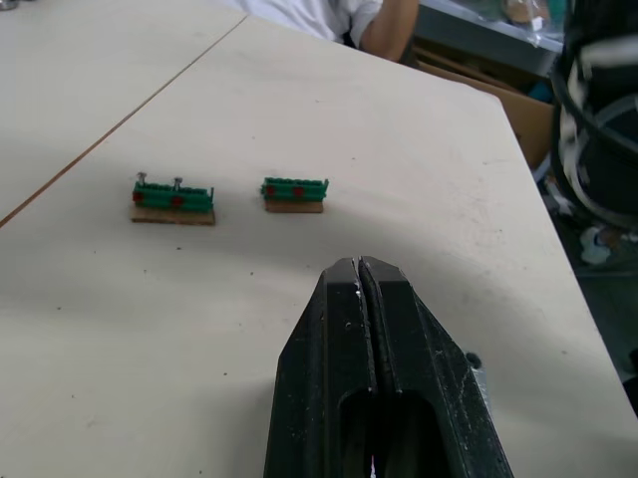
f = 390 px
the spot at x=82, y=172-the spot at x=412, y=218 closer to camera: the spot at x=82, y=172
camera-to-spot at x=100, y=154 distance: 26 cm
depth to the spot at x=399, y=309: 7 cm
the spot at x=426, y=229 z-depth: 30 cm
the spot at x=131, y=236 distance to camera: 22 cm
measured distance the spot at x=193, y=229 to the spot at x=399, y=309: 20 cm
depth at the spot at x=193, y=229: 24 cm
